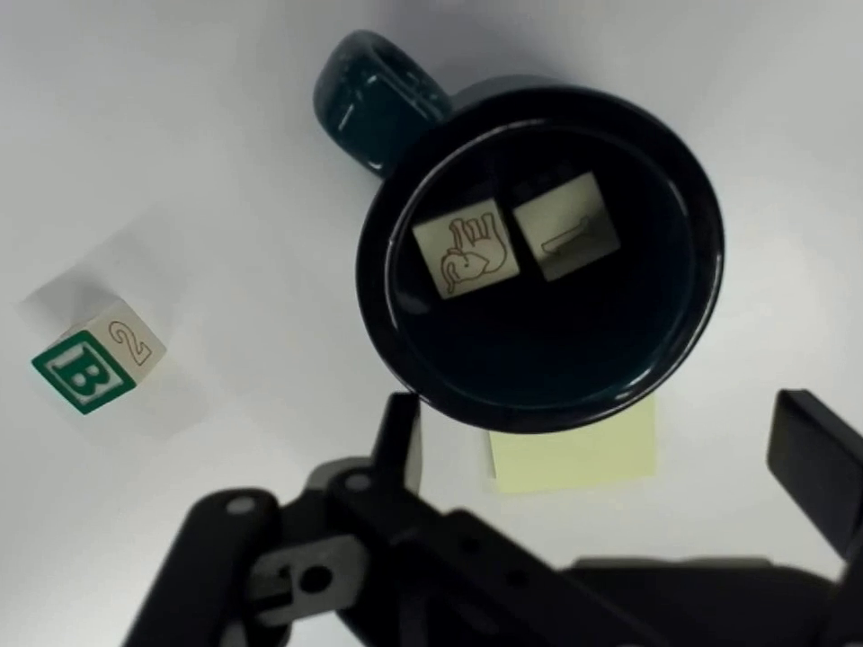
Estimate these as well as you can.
How broad is the dark mug, in mm? No need to be exact.

around 106 millimeters

the depth at the dark mug, in mm? No need to be exact.

around 238 millimeters

For this image, determine the depth of the lettered cube at <106, 353>. Measure in mm. No need to be exact.

around 263 millimeters

